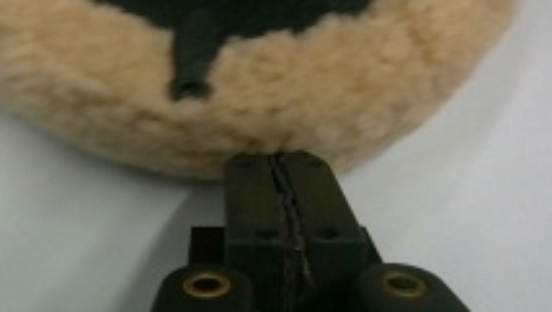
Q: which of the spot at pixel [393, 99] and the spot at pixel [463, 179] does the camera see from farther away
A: spot at pixel [463, 179]
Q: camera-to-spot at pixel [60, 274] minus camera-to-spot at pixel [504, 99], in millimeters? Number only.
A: -36
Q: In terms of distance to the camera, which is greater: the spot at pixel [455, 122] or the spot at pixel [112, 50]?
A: spot at pixel [455, 122]
